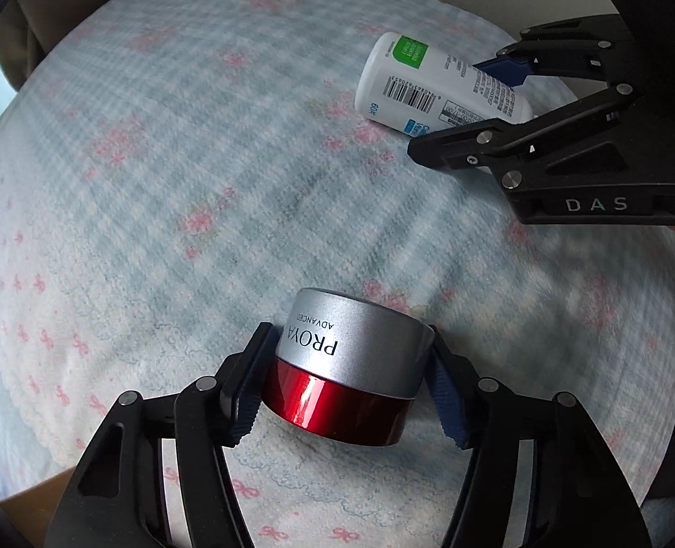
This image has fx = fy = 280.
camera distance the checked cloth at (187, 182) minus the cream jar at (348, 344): 4.6 centimeters
